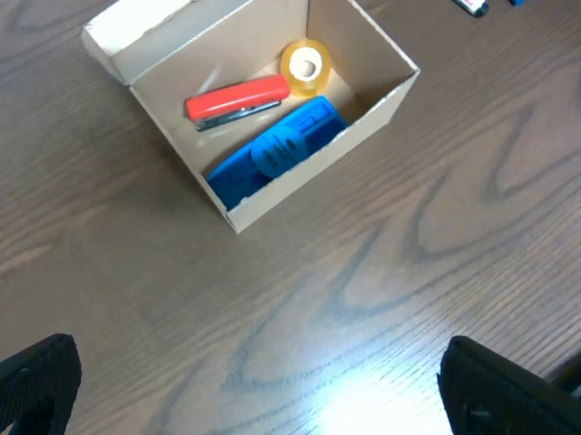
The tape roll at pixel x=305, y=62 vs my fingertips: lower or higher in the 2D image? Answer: The tape roll at pixel x=305, y=62 is higher in the 2D image.
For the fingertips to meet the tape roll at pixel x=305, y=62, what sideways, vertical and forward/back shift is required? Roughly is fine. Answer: Go 5 cm to the right, 4 cm up and 36 cm forward.
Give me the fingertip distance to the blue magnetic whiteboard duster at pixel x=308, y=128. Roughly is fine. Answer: That's about 31 cm.
